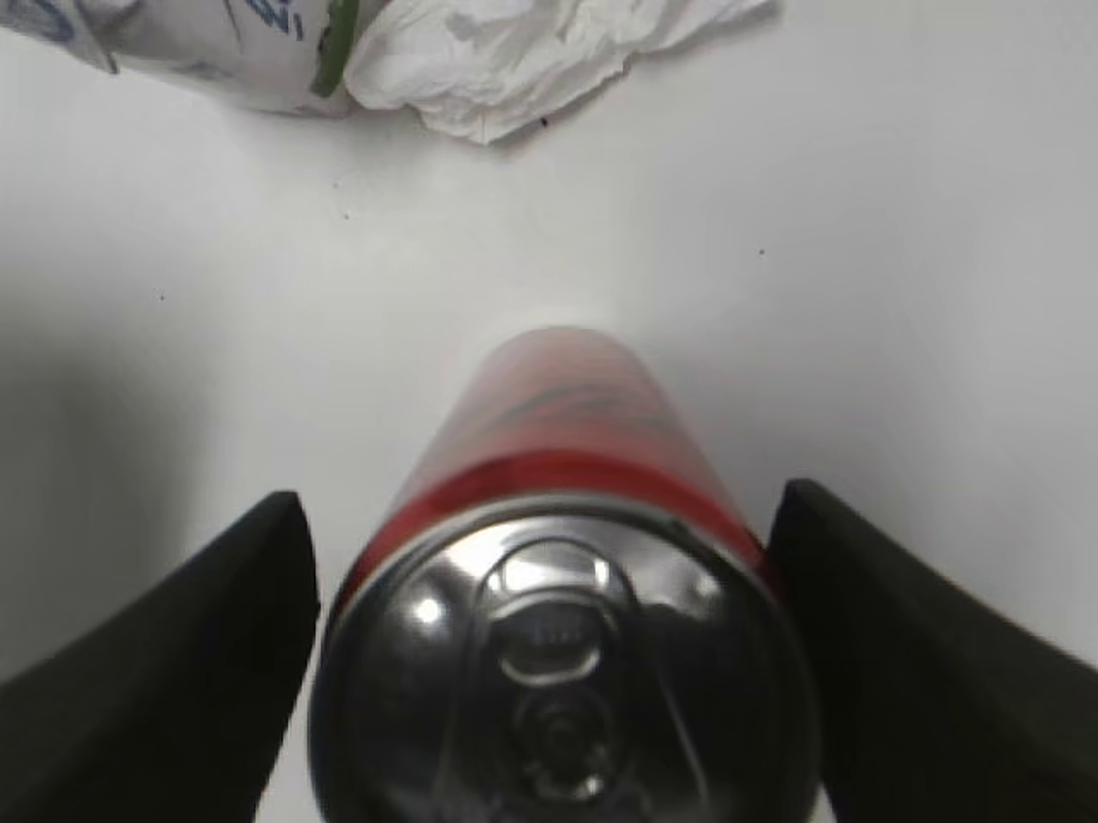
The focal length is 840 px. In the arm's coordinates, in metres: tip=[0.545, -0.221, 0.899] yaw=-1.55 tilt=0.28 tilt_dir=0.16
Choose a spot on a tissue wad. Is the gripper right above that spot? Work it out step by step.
Tissue wad: pixel (486, 67)
Where the gripper would land: (544, 557)
Error right in the picture ≈ -0.014 m
Error up in the picture ≈ 0.083 m
Picture right, in the arm's axes = (cos(yaw), sin(yaw)) = (cos(-1.55), sin(-1.55)) = (0.021, -1.000)
Picture up, in the arm's axes = (-sin(yaw), cos(yaw)) = (1.000, 0.021)
Move = error right · picture right + error up · picture up = -0.014 · (0.021, -1.000) + 0.083 · (1.000, 0.021) = (0.083, 0.016) m
Goal = tip + move = (0.545, -0.221) + (0.083, 0.016) = (0.628, -0.205) m
Length of the move = √(0.083² + 0.016²) = 0.085 m
Lined up (within 0.02 m)? 0.085 ≥ 0.02, so no
